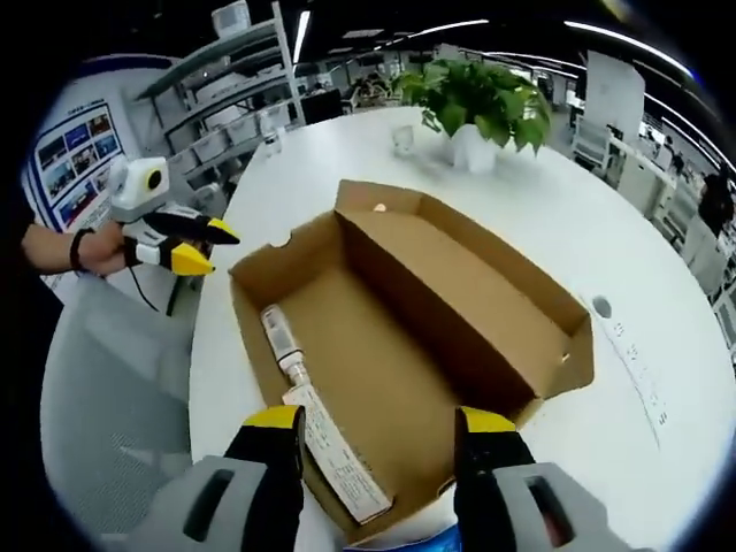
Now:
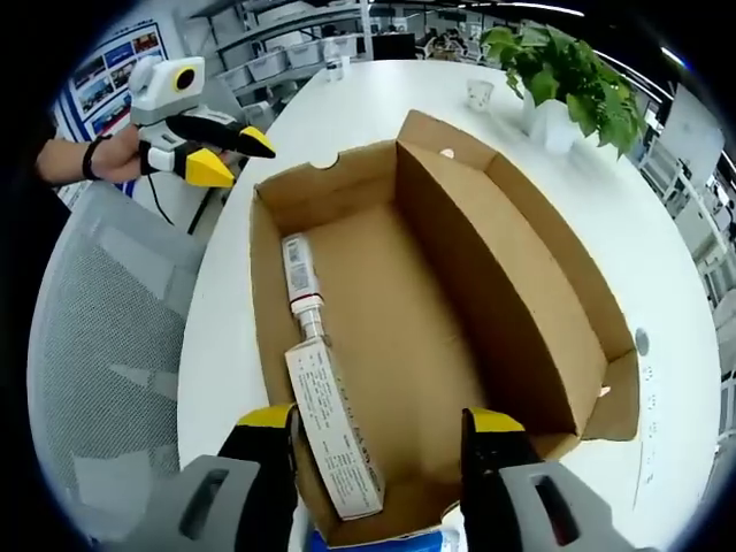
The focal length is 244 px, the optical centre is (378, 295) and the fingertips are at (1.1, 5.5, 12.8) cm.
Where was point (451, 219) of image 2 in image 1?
[390, 265]
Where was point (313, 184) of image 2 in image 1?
[275, 261]
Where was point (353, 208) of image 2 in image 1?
[312, 274]
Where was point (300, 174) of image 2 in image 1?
[263, 255]
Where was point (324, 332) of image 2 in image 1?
[309, 379]
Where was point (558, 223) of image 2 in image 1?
[487, 237]
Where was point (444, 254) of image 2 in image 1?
[394, 295]
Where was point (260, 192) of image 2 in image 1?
[234, 275]
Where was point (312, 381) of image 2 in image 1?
[307, 413]
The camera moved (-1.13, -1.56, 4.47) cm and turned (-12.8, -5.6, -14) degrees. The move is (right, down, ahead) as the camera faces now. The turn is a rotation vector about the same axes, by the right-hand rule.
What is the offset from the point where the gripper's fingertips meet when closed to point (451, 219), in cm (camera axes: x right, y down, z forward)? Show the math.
In image 1: (390, 265)
Lens distortion: too large to triangulate
Estimated depth ≈ 18.0 cm
Right of the camera ≈ 5.7 cm
Down from the camera ≈ -6.1 cm
Offset = (right, down, depth) − fingertips = (5.7, -6.1, 18.0) − (1.1, 5.5, 12.8) = (4.6, -11.6, 5.2) cm
Between the fingers? no
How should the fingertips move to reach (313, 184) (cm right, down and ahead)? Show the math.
In image 1: (275, 261)
Lens distortion: small
With the camera's turn undone = (275, 261) rotated by (12.8, 5.6, 14) degrees = (314, 183)
Disparity in x = 314 − 313 = 1 px, too small to triangulate
Estimated depth ≈ 22.3 cm
Right of the camera ≈ -6.7 cm
Down from the camera ≈ -11.4 cm
Offset = (right, down, depth) − fingertips = (-6.7, -11.4, 22.3) − (1.1, 5.5, 12.8) = (-7.8, -16.9, 9.5) cm
Between the fingers? no
